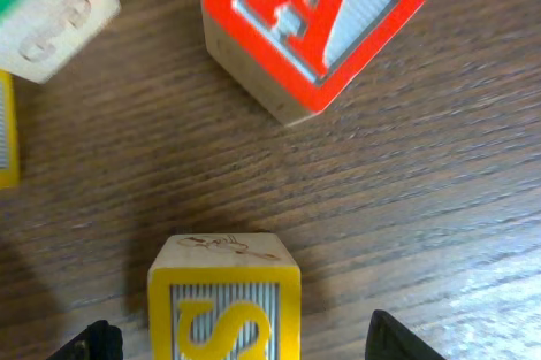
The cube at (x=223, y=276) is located 0.029 m from the end effector's fingertips.
